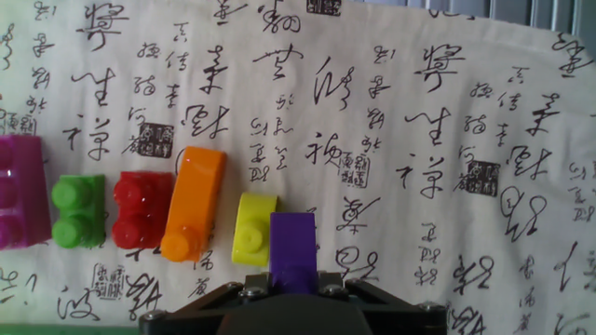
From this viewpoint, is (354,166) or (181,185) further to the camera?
(354,166)

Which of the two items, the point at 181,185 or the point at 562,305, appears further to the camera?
the point at 562,305

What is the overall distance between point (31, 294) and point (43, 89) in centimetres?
14.5

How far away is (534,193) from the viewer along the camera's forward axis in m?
0.294

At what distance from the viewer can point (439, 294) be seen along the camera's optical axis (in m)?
0.297

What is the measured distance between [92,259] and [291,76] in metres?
0.190

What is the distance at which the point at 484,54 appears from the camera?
0.294 m

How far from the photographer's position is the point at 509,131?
29.4cm

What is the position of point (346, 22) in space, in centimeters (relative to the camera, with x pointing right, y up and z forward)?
(3.2, 9.8, 29.4)

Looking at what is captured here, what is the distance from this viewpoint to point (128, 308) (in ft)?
0.979

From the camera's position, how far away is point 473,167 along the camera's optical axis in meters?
0.296

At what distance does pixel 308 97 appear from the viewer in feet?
0.968

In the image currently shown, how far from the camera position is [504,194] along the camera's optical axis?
29.5 cm

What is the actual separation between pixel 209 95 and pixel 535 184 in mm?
237

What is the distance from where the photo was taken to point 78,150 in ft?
0.981

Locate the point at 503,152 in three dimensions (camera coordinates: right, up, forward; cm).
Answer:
(14.2, 0.8, 29.5)

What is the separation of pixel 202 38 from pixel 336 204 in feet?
0.490

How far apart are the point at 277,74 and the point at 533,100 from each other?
0.586ft

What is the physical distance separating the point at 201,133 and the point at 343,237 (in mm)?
124

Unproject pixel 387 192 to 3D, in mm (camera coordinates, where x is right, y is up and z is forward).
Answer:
(62, -21, 297)
